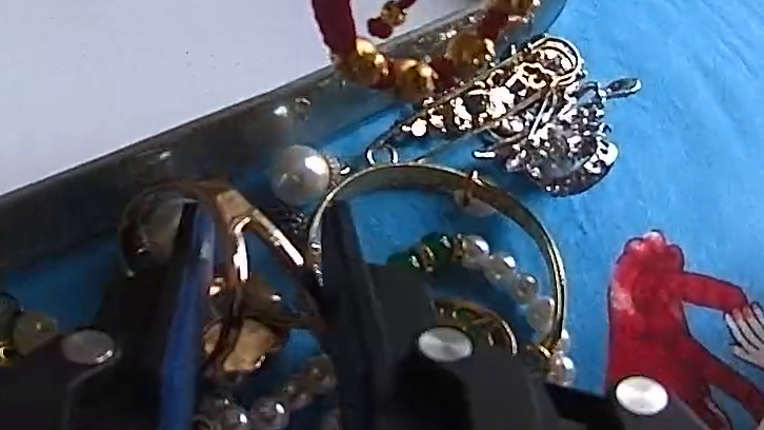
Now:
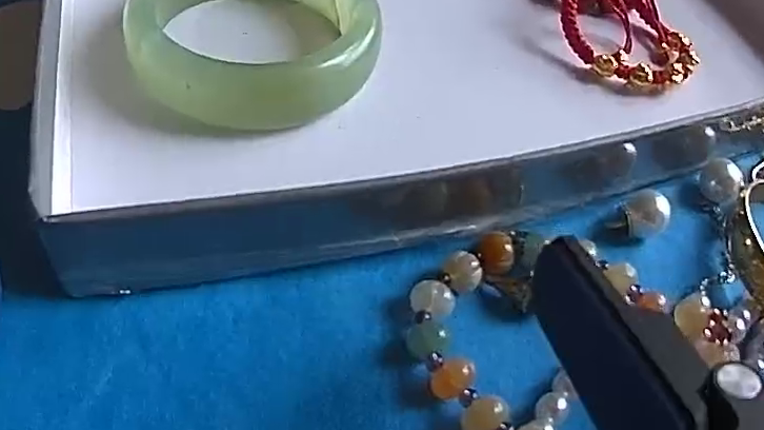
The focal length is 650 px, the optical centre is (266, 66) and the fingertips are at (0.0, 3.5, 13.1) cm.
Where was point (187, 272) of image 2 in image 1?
out of view
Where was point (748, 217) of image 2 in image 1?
[347, 222]
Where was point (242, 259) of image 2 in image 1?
out of view
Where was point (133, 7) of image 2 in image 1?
out of view
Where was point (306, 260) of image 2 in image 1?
out of view
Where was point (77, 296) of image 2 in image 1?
out of view
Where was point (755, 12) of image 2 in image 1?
out of view
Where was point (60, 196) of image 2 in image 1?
out of view
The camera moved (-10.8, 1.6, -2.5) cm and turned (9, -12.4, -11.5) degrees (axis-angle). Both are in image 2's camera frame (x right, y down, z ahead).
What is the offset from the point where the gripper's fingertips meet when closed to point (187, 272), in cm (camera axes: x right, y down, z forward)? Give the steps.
Match in image 1: out of view, so can't triangulate
Depth by eye ≈ 13.8 cm
Right of the camera ≈ -1.7 cm
Down from the camera ≈ 4.6 cm
Offset = (right, down, depth) - fingertips = (-1.7, 4.6, 13.8) - (0.0, 3.5, 13.1) = (-1.7, 1.1, 0.7) cm
Is that point where the fingertips would close? maybe
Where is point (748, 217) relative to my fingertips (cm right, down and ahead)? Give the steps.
Match in image 1: (347, 222)
Lens distortion: too large to triangulate
Depth by eye ≈ 14.5 cm
Right of the camera ≈ 13.8 cm
Down from the camera ≈ 4.3 cm
Offset = (right, down, depth) - fingertips = (13.8, 4.3, 14.5) - (0.0, 3.5, 13.1) = (13.8, 0.8, 1.4) cm
Is that point where the fingertips would close? no
